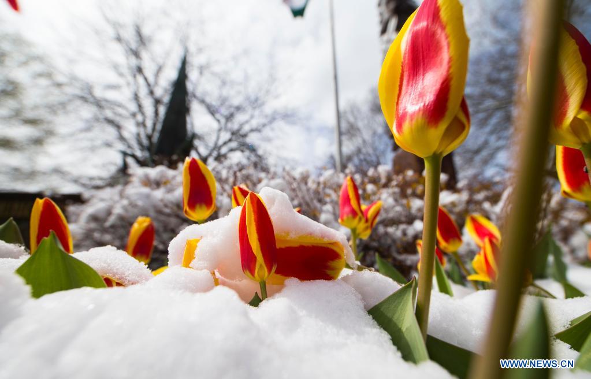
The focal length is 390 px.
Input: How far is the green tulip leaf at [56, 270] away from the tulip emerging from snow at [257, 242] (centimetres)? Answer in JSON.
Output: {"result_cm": 14.5}
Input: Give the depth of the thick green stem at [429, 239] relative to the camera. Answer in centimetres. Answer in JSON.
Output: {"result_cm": 25.9}
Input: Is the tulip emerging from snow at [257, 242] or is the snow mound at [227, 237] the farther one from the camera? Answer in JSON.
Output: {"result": "snow mound"}
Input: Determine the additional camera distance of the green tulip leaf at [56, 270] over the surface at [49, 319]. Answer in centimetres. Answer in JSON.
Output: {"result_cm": 6.1}
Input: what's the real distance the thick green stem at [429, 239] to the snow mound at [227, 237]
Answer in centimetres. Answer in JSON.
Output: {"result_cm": 16.2}
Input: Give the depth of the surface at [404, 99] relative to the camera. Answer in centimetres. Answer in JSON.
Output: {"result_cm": 26.8}
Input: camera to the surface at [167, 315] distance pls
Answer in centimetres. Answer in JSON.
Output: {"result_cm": 22.2}
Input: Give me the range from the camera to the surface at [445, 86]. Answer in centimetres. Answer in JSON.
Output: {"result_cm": 24.6}
